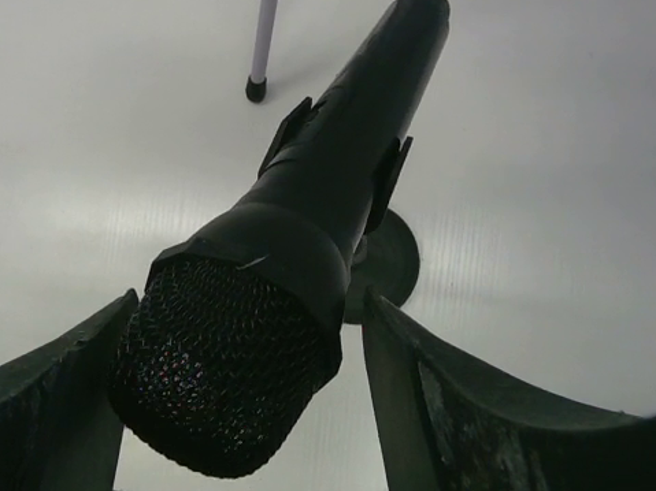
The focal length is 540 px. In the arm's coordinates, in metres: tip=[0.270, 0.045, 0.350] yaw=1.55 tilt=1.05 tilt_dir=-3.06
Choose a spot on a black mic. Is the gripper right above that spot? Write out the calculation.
Black mic: at (337, 163)
Spot straight below the gripper: (250, 305)
Error right in the image ≈ 0.025 m
Error up in the image ≈ 0.040 m
Image right, in the arm's axes = (cos(yaw), sin(yaw)) = (cos(1.55), sin(1.55)) = (0.021, 1.000)
Image up, in the arm's axes = (-sin(yaw), cos(yaw)) = (-1.000, 0.021)
Move = error right × image right + error up × image up = 0.025 × (0.021, 1.000) + 0.040 × (-1.000, 0.021) = (-0.039, 0.026) m
Target = tip + move = (0.270, 0.045) + (-0.039, 0.026) = (0.231, 0.071) m
Length of the move = √((-0.039)² + 0.026²) = 0.047 m
Lined up (within 0.02 m)? 0.047 ≥ 0.02, so no
